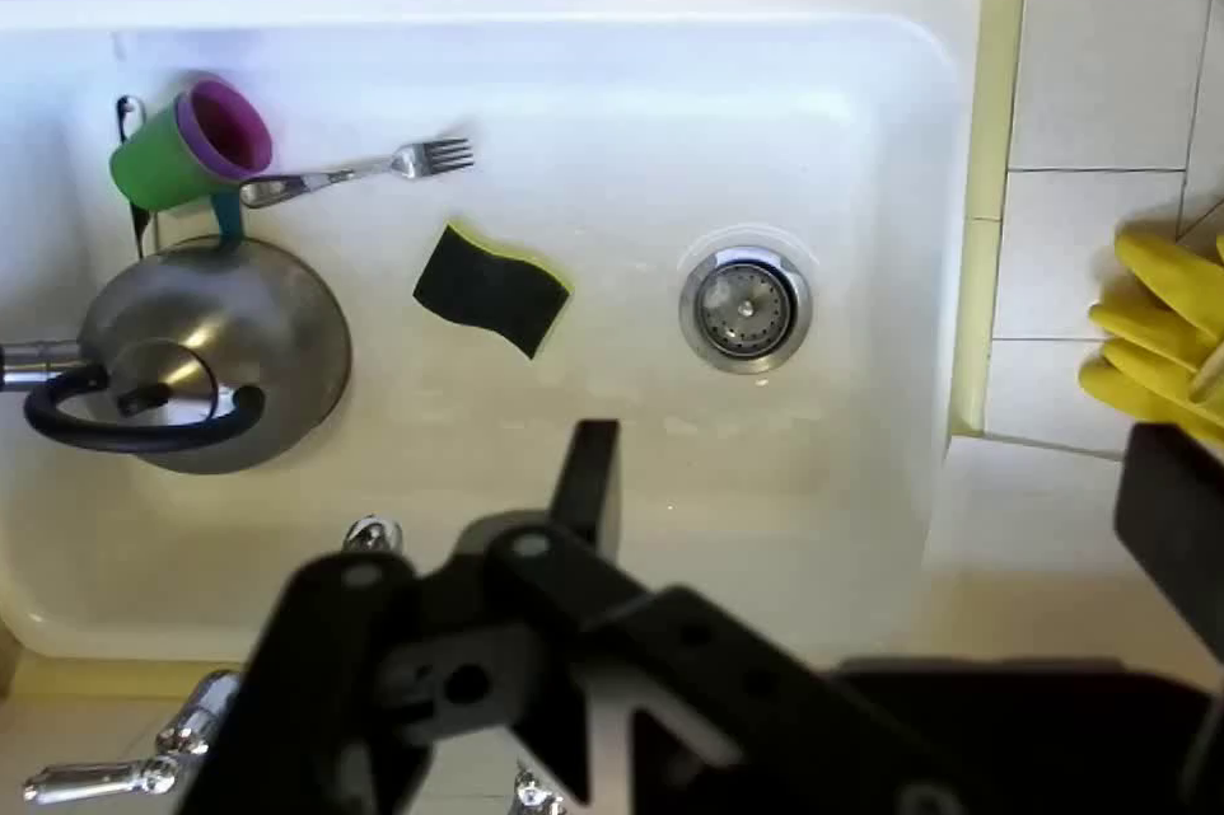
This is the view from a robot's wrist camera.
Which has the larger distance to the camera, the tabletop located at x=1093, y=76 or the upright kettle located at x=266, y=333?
the upright kettle
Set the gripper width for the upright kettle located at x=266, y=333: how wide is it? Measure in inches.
approx. 6.3in
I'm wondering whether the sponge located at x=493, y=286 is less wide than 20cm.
yes
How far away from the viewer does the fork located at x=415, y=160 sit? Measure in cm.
approx. 76.1cm
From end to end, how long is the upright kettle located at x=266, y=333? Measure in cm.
approx. 24.0cm
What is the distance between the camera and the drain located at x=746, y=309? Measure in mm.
approx. 794mm
